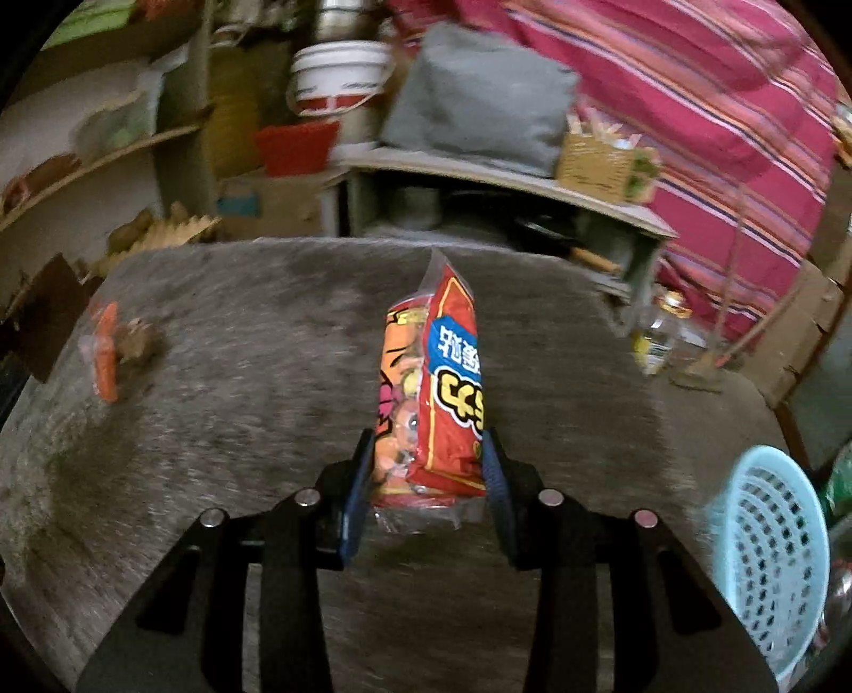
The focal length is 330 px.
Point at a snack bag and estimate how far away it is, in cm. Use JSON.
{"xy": [430, 424], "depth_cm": 10.9}
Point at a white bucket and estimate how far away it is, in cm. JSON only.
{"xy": [338, 75], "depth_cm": 63.0}
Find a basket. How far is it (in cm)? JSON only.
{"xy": [291, 150], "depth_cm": 61.2}
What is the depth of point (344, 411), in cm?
21.6
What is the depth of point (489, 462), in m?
0.103
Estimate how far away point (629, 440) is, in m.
0.204
